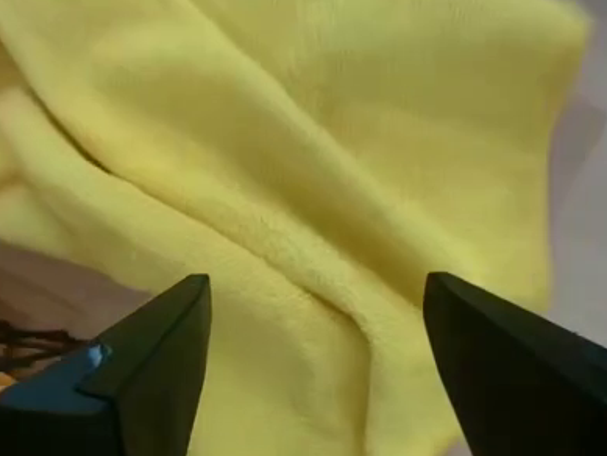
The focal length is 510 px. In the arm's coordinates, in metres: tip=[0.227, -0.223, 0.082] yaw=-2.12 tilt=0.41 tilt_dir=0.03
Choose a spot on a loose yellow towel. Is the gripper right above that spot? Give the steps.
Loose yellow towel: at (301, 122)
Spot straight below the gripper: (358, 263)
Offset right in the picture ≈ -0.019 m
Offset up in the picture ≈ 0.048 m
Picture right, in the arm's axes = (cos(yaw), sin(yaw)) = (cos(-2.12), sin(-2.12)) = (-0.522, -0.853)
Picture up, in the arm's axes = (-sin(yaw), cos(yaw)) = (0.853, -0.522)
Move = offset right × picture right + offset up × picture up = -0.019 × (-0.522, -0.853) + 0.048 × (0.853, -0.522) = (0.051, -0.009) m
New position = tip + move = (0.227, -0.223) + (0.051, -0.009) = (0.278, -0.232) m
Distance to move = √(0.051² + (-0.009)²) = 0.052 m
Lined up (within 0.02 m)? 0.052 ≥ 0.02, so no
